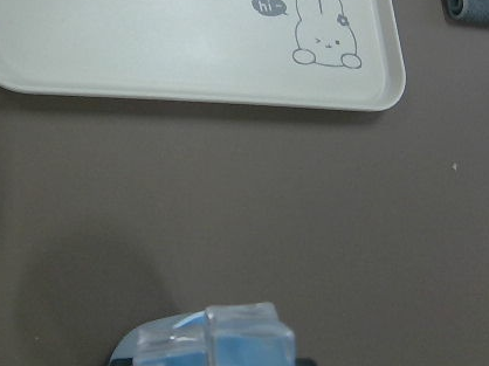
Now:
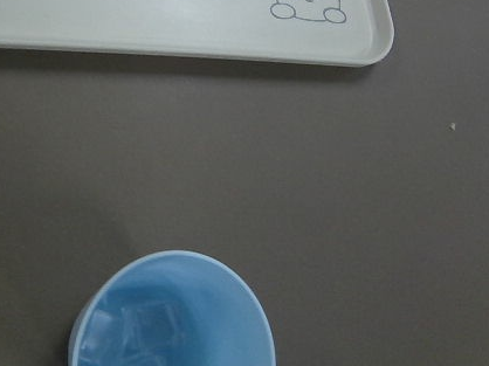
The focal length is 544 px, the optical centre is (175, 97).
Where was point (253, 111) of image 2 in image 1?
[275, 154]
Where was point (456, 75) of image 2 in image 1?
[462, 119]
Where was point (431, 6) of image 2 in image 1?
[440, 52]
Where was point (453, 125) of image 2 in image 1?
[455, 165]
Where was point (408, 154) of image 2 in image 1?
[415, 196]
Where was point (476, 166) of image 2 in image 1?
[477, 207]
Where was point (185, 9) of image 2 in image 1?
[214, 55]
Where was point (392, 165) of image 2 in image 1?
[400, 206]
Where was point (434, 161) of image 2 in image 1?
[438, 202]
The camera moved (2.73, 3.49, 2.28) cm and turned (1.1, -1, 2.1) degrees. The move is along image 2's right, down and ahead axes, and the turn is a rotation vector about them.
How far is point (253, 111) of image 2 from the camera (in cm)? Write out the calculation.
Same point in image 1: (275, 154)
Lens distortion: small
With the camera's turn undone = (275, 154) rotated by (-1.1, 1, -2.1) degrees = (287, 161)
Disparity in y = 161 - 111 = 50 px
Pixels from centre = 161 - 97 = 64 px
Depth = (focal length · move down - pixels from centre · move ahead) / disparity = (544 · 3.49 - 64 · 2.28) / 50 = (1898.56 - 145.92) / 50 = 1752.64 / 50 = 35.1 cm
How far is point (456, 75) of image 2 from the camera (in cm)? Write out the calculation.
Same point in image 1: (462, 119)
Lens distortion: small
With the camera's turn undone = (462, 119) rotated by (-1.1, 1, -2.1) degrees = (475, 119)
Disparity in y = 119 - 75 = 44 px
Pixels from centre = 119 - 97 = 22 px
Depth = (focal length · move down - pixels from centre · move ahead) / disparity = (544 · 3.49 - 22 · 2.28) / 44 = (1898.56 - 50.16) / 44 = 1848.4 / 44 = 42.0 cm
